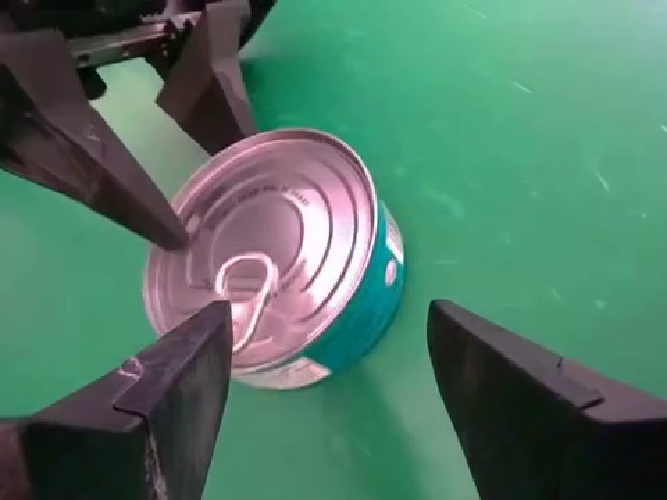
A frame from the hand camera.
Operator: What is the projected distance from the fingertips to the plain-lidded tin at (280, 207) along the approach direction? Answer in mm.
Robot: roughly 48 millimetres
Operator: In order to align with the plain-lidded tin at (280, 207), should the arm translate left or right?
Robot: left
